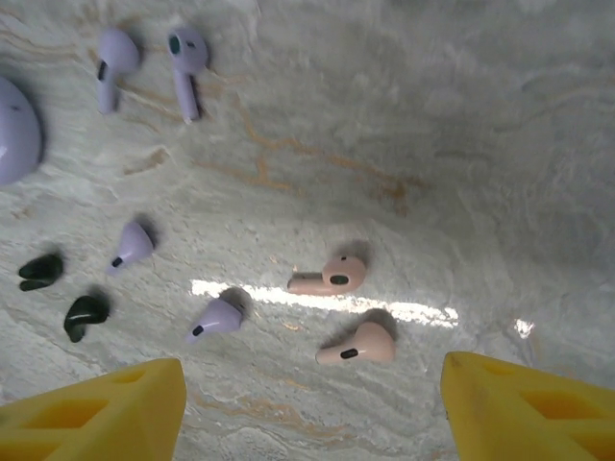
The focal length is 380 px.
Prompt: A curtain drawn sideways across the camera's view hides the lilac earbud at <118, 53> sooner than the pale pink earbud at <344, 273>. Was it drawn from the left or right?
Response: left

Prompt: Reading this image like a line of English text, which would you reach first, the pale pink earbud at <344, 273> or the lilac earbud at <118, 53>?
Response: the lilac earbud

